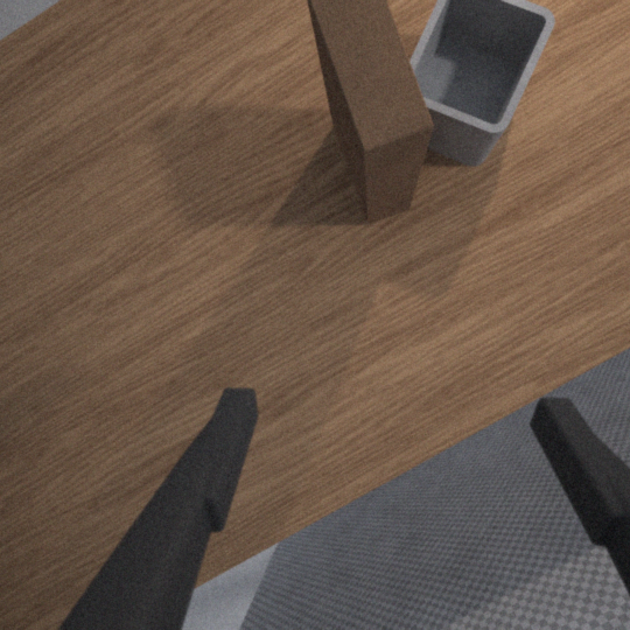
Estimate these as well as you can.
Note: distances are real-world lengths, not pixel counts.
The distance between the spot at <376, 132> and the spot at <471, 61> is 226 mm.
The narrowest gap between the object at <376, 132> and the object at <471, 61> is 14 mm.
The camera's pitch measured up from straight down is 9°.
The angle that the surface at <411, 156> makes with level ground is 90°.
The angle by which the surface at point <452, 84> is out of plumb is 90°.
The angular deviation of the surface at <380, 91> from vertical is 90°.
